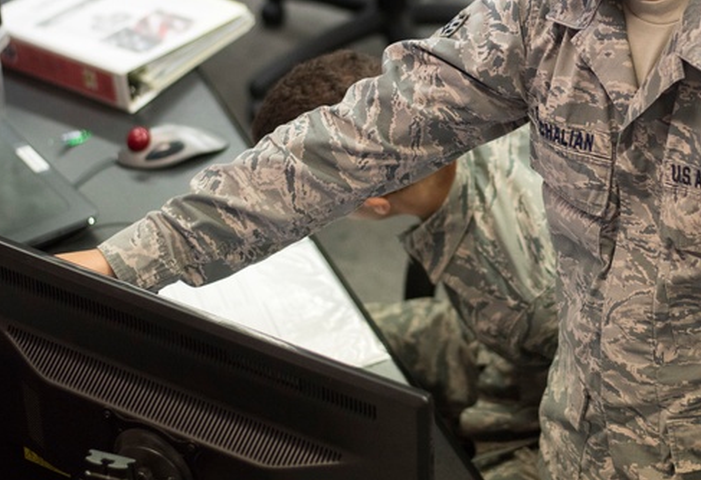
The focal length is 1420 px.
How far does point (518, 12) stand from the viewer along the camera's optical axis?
5.07ft

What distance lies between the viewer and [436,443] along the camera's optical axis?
177 centimetres

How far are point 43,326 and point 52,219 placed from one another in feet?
2.46

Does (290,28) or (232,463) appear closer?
(232,463)

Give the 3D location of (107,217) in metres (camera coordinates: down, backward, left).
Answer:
(-0.03, -2.11, 0.36)

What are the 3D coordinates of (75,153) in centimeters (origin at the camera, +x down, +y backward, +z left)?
(-14, -224, 43)

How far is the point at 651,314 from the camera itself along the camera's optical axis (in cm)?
152

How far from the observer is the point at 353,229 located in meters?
3.24

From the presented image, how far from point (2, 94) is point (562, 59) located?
1.07m

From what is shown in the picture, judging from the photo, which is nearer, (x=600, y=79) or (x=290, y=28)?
(x=600, y=79)

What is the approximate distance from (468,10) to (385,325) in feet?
2.43

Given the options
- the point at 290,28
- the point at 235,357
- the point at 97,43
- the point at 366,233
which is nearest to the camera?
the point at 235,357

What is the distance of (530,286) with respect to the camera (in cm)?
195

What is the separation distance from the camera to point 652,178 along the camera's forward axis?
1.46m

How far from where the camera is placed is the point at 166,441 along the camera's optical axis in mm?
1284

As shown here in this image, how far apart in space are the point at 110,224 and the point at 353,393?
102 centimetres

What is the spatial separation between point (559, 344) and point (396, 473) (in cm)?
66

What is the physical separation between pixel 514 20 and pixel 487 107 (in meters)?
0.11

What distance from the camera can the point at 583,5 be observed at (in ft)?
4.82

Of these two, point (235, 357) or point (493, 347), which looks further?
point (493, 347)

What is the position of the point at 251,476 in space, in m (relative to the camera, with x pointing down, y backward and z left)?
(0.21, -1.26, 0.09)

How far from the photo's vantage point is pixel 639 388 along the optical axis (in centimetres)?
157

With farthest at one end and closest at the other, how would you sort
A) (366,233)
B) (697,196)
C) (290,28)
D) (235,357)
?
(290,28)
(366,233)
(697,196)
(235,357)
